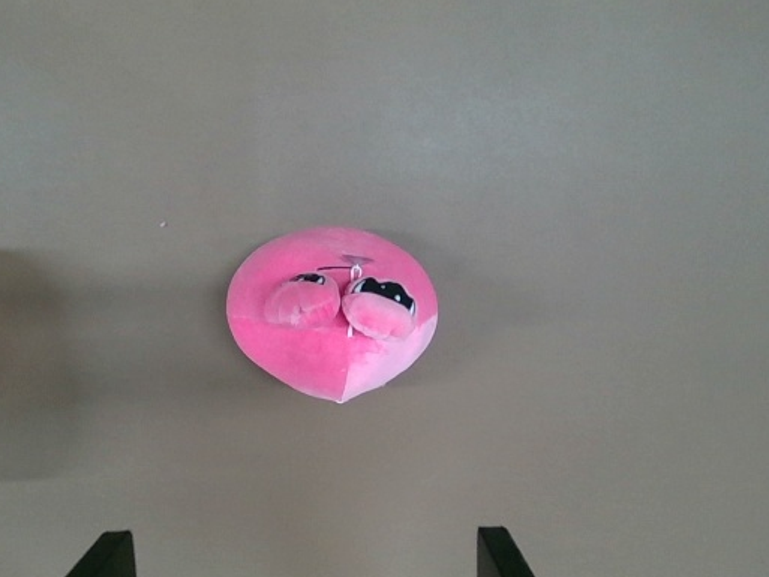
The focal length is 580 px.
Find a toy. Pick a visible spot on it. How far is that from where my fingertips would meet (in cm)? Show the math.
Where the fingertips would meet: pixel (306, 537), depth: about 16.4 cm
Toy: pixel (329, 325), depth: about 43.3 cm
Forward = object depth - fingertip depth = 43.3 - 16.4 = 26.9 cm
Right of the fingertips: about -0.1 cm
Down from the fingertips: about -6.0 cm
Straight-line distance = sqrt(forward^2 + right^2 + down^2) = sqrt(26.9^2 + (-0.1)^2 + (-6.0)^2) = 27.6 cm
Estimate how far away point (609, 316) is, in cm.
59.9
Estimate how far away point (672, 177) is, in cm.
56.6
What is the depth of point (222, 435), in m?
0.636
